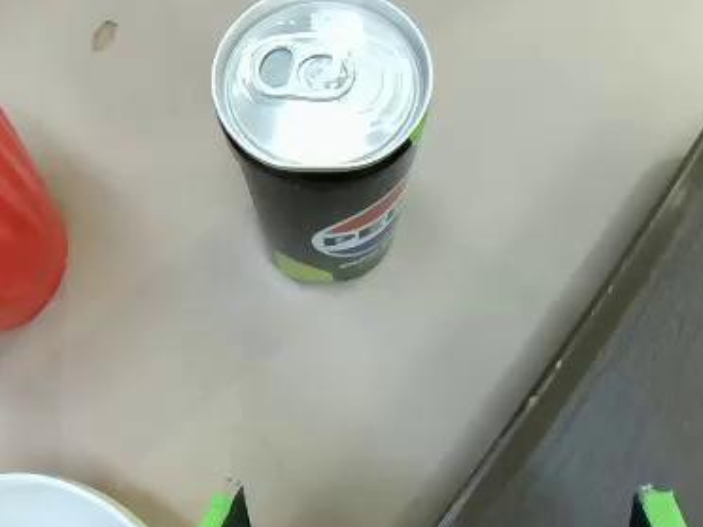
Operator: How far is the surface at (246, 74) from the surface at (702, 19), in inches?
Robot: 10.1 inches.
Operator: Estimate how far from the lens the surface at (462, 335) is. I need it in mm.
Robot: 257 millimeters.
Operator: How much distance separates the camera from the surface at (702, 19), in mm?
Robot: 298 millimeters.
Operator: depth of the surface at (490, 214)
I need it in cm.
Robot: 26.9 centimeters.
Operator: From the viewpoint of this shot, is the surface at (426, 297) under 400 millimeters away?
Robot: Yep.
